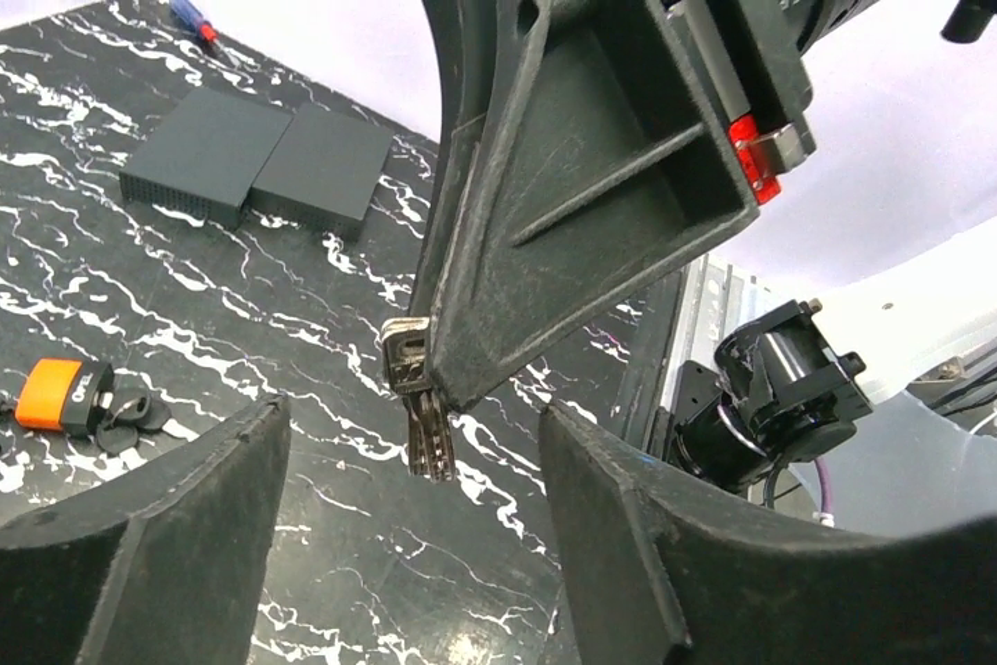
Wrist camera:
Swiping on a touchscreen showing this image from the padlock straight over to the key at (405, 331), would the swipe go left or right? right
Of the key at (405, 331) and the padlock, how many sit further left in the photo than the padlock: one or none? none
